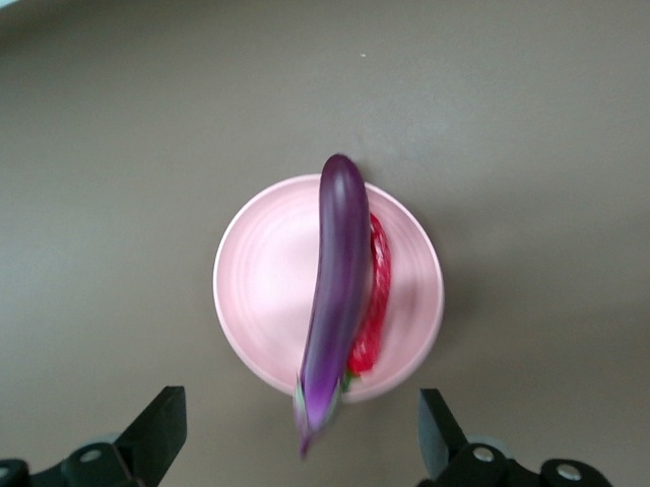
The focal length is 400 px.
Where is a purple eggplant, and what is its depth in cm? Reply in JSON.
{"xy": [343, 251], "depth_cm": 27.8}
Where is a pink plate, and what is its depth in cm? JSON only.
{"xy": [267, 254], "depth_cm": 35.4}
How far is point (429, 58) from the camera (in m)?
0.311
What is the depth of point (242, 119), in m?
0.344
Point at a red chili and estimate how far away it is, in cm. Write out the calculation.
Location: (367, 347)
Edge pixels: (361, 372), (383, 230)
Size in the image = √((383 - 361)² + (372 - 230)²) = 144 px
Physical size ≈ 12.5 cm
Depth = focal length × physical size / size in the image = 400 × 12.5 / 144 = 34.7 cm
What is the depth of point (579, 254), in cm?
31.7
